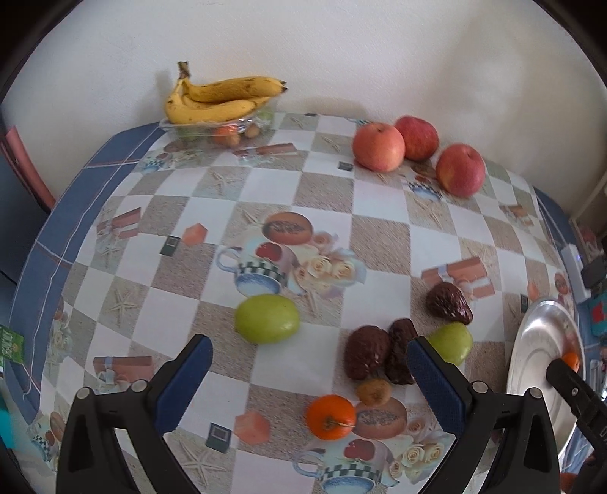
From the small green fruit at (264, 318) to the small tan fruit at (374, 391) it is 10 cm.
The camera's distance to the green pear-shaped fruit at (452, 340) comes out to 16 cm.
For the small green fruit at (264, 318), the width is 5 cm.
